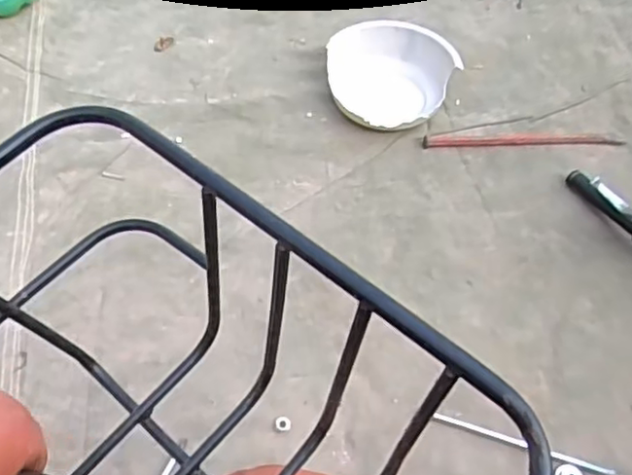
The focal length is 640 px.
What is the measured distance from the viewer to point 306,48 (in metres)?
0.975

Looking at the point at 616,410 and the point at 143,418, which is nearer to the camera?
the point at 143,418

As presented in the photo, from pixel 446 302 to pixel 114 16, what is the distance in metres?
0.680

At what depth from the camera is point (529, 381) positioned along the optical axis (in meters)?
0.708

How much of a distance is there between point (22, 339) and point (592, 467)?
25.52 inches

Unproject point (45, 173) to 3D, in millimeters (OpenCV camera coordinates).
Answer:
(-358, -84, 851)

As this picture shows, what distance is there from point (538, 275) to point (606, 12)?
517 mm

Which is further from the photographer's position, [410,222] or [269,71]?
[269,71]

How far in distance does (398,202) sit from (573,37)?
17.11 inches

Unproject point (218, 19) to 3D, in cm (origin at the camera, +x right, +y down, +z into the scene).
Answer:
(-15.4, -34.3, 101.8)

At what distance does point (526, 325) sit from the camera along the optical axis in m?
0.740

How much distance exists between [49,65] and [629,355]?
2.881 ft

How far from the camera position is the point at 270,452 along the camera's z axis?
67.5 centimetres

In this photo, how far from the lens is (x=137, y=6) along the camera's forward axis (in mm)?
1023

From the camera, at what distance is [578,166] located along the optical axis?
871 millimetres

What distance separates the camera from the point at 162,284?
30.73 inches

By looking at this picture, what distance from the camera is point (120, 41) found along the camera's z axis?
0.987 metres

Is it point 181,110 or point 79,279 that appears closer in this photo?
point 79,279

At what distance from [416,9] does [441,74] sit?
179 millimetres

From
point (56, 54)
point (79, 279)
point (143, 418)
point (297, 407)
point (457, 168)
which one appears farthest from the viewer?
point (56, 54)

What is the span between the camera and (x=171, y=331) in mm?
757

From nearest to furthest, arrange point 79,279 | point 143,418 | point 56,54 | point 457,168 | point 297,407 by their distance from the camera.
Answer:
point 143,418 < point 297,407 < point 79,279 < point 457,168 < point 56,54

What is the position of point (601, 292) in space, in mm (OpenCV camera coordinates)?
(345, 66, 780)
